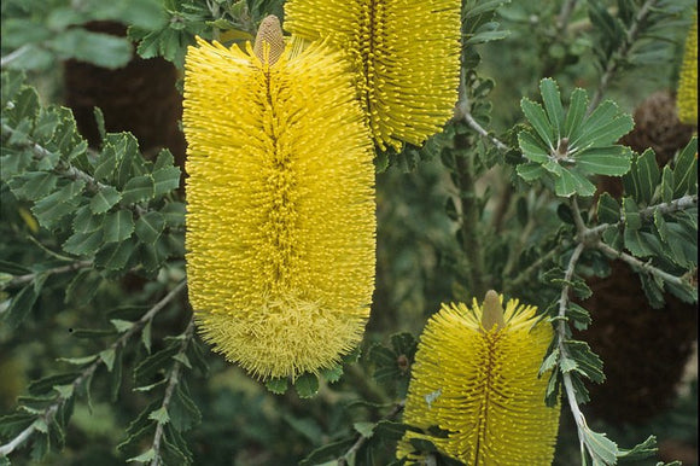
Tell me the distance from the viewpoint to the green leaf at pixel (92,47). I need it in cm.

58.0 cm.

How far off is the green leaf at pixel (92,47) from the rosette of leaves at pixel (572,141)? I need it in cm.

It's about 22.7 cm.

How far does the serrated leaf at pixel (686,170) sit from the brown seed cone at pixel (628,309)? I need it in cm.

Just about 14.5 cm.

Tell me by how much the serrated leaf at pixel (686,170) is farther from the camera than the yellow banksia cone at pixel (276,205). I need it in cm.

Close to 9.4 cm.

Please tell me the depth of the rosette of leaves as seen from the camera. I need it in cm.

Close to 65.0 cm.

